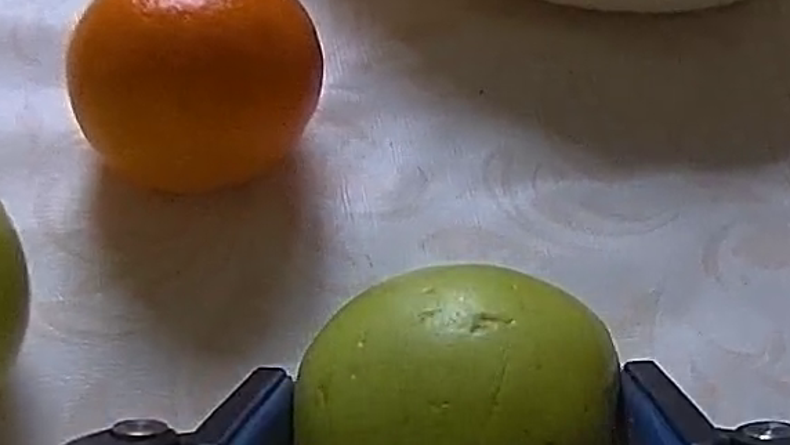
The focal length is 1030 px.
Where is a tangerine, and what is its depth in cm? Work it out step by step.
Pixel: (191, 60)
Opposite edges: (66, 71), (322, 71)
Size in the image = 322 − 66 = 256 px
True size ≈ 5.4 cm
Distance = focal length × true size / size in the image = 1030 × 5.4 / 256 = 21.7 cm
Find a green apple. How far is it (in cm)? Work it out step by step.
Pixel: (452, 397)
Opposite edges: (295, 422), (612, 438)
Size in the image = √((612 − 295)² + (438 − 422)²) = 317 px
True size ≈ 4.0 cm
Distance = focal length × true size / size in the image = 1030 × 4.0 / 317 = 13.0 cm
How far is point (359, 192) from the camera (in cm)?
23.3
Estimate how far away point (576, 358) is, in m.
0.126
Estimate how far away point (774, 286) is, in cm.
23.3
